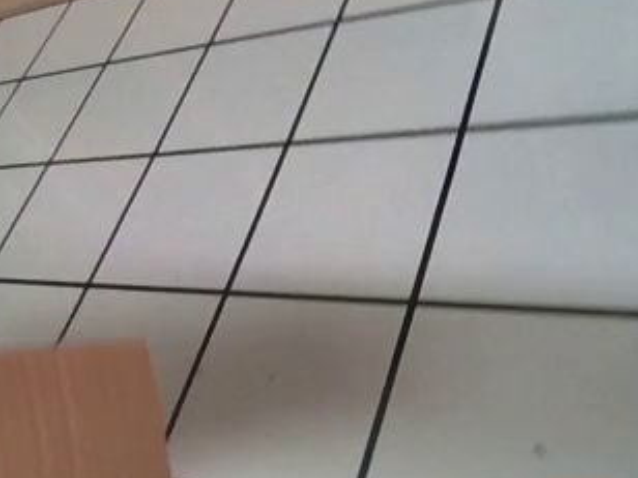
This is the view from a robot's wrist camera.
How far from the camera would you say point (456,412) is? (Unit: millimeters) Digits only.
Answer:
326
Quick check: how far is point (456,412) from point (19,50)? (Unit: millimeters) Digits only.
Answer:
547
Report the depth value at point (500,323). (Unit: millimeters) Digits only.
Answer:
343
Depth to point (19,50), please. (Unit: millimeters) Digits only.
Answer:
702
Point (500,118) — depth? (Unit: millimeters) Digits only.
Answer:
411
